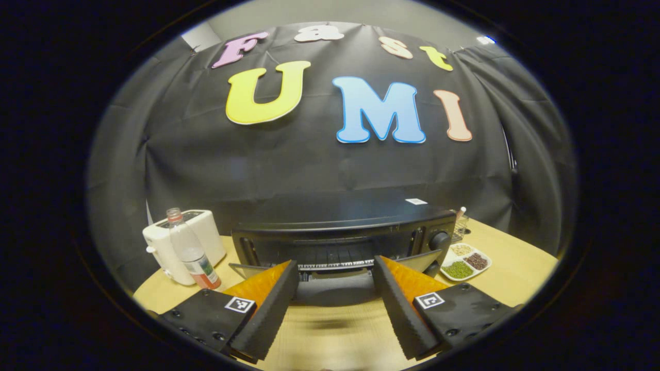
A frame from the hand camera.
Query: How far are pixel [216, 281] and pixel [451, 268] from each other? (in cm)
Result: 54.9 centimeters
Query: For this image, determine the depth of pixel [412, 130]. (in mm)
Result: 557 millimeters
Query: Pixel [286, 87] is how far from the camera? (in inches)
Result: 19.3 inches
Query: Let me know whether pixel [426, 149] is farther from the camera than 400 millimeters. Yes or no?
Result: Yes
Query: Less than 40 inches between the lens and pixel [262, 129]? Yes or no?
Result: Yes
